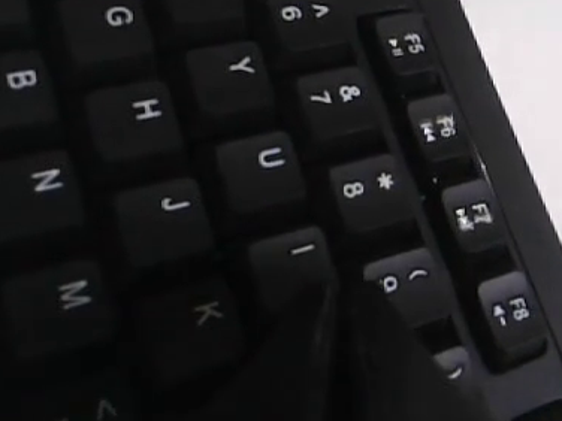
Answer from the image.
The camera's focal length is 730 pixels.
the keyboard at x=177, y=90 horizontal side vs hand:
left
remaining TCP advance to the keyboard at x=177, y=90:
32 mm
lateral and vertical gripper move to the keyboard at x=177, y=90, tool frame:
left 30 mm, then up 40 mm
